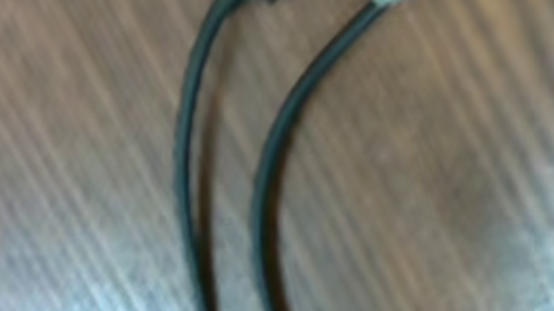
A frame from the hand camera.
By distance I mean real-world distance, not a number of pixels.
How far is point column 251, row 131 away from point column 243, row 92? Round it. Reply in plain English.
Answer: Straight-line distance, point column 251, row 131 to point column 243, row 92: 1 cm.
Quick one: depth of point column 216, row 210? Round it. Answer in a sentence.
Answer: Relative to the camera, point column 216, row 210 sits at a depth of 15 cm.
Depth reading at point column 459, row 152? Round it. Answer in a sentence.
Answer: The distance from the camera to point column 459, row 152 is 14 cm.
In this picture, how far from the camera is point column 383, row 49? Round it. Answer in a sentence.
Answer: The camera sees point column 383, row 49 at a depth of 14 cm.
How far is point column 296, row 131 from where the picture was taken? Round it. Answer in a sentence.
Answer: The scene depth at point column 296, row 131 is 14 cm.
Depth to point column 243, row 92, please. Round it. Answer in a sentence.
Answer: The camera is separated from point column 243, row 92 by 15 cm.
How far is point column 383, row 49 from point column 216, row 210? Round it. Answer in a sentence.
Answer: Taking depth into account, point column 383, row 49 and point column 216, row 210 are 5 cm apart.
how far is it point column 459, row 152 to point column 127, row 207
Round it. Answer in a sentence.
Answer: Point column 459, row 152 and point column 127, row 207 sit about 8 cm from each other.
